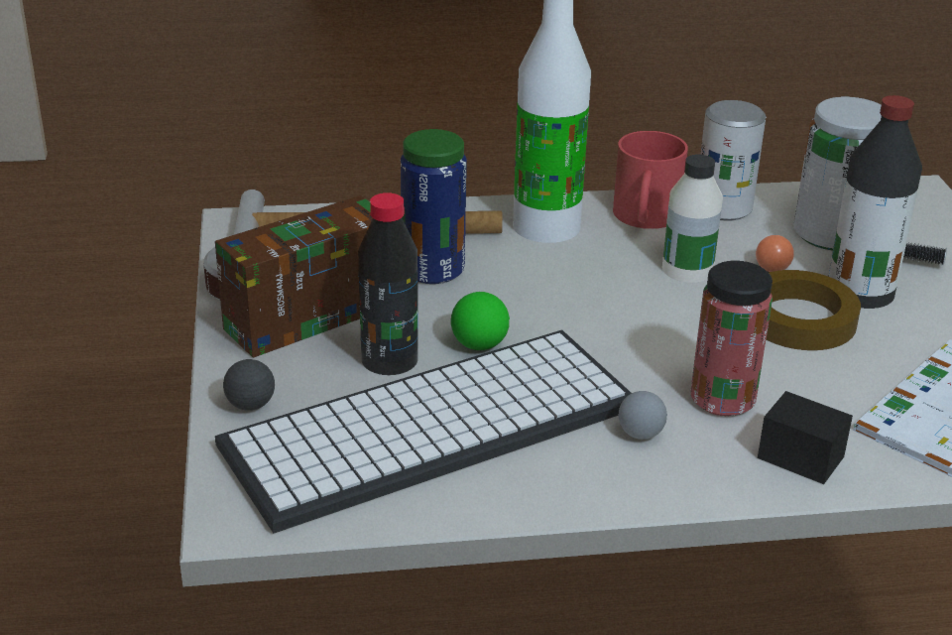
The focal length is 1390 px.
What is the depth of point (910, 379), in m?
1.308
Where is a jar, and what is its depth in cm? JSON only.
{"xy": [731, 337], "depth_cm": 121.7}
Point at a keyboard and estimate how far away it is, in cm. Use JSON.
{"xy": [417, 428], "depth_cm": 121.8}
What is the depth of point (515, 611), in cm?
199.7
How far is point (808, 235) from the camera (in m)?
1.528
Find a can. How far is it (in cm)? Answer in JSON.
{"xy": [734, 153], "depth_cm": 152.9}
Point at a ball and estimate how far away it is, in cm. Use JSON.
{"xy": [480, 320], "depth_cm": 131.4}
